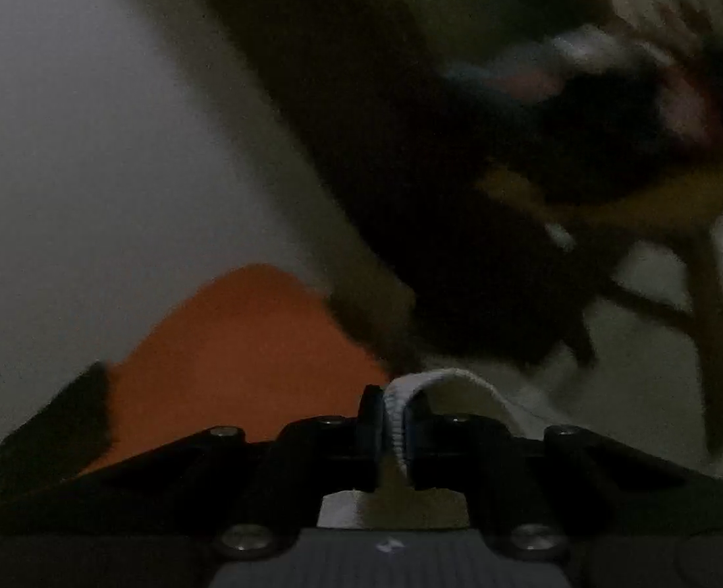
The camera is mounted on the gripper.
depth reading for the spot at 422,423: 10.8 centimeters.
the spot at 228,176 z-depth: 135.9 centimeters.
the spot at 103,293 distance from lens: 120.3 centimeters.
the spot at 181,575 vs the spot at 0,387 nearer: The spot at 181,575.
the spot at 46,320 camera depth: 112.2 centimeters.
